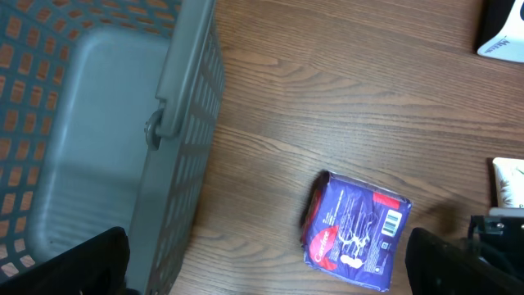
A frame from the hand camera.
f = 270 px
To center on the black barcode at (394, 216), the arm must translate right.
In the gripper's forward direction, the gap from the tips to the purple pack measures 8 in.
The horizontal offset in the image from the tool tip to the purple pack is 5 in right.
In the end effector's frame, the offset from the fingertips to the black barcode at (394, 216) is 7 in right, 6 in down and 8 in forward.
